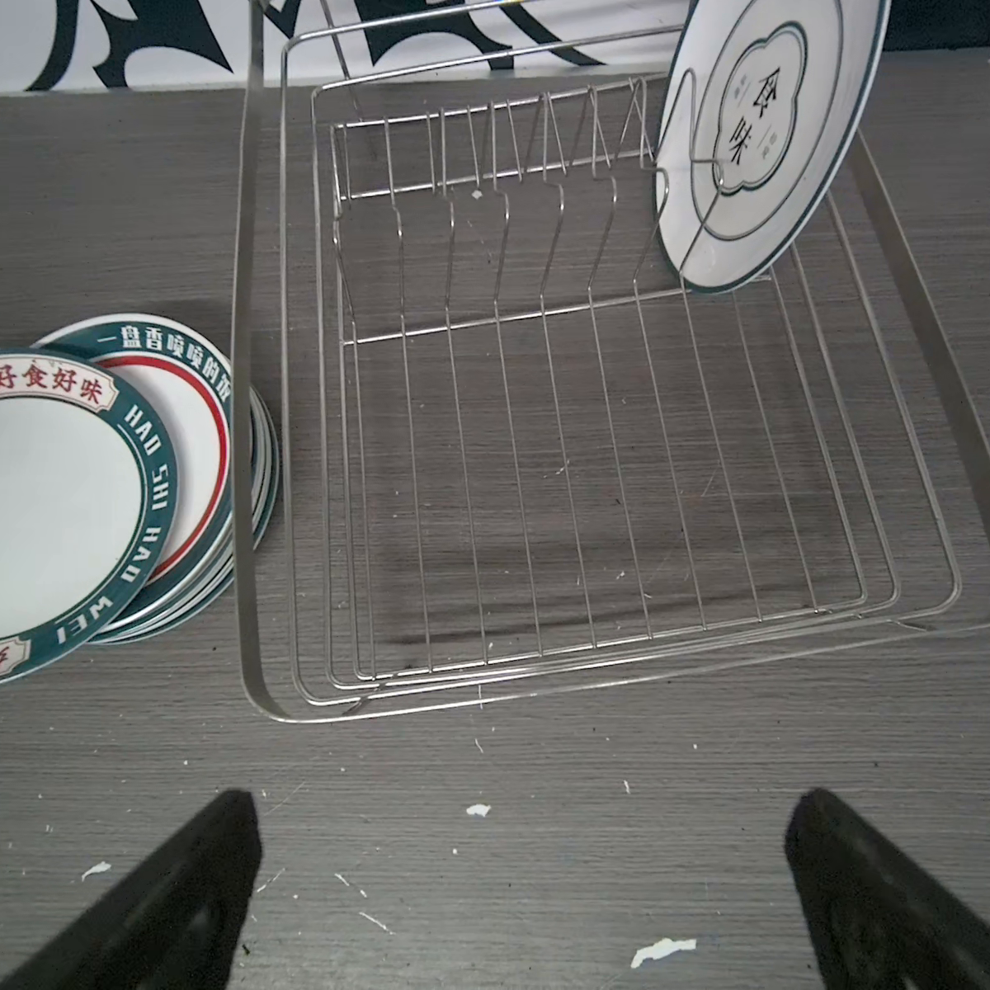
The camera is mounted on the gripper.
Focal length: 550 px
To group a napkin with the plate seen at (27, 445), which side of the photo, left or right, should it be placed on?
A) left B) right
A
Would the right arm have the shorter reach to the plate seen at (27, 445), if arms stood at the photo's left and right edges?
A) yes B) no
B
